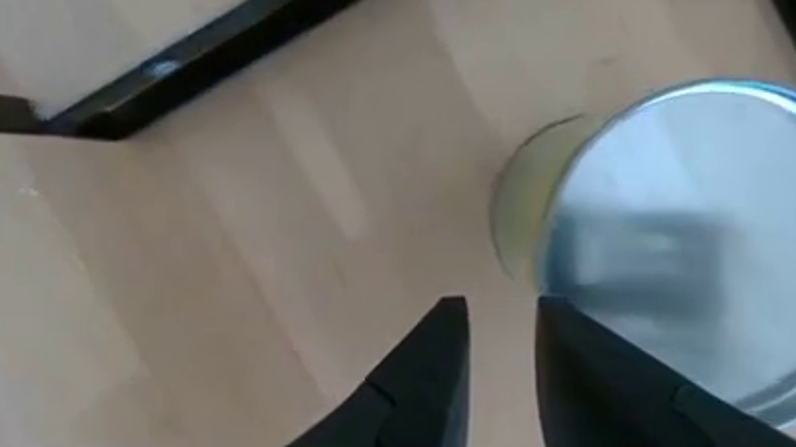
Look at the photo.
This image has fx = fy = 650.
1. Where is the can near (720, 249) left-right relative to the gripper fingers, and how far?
About 4.2 cm to the right, I think.
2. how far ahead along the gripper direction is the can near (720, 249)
Roughly 1.1 cm.
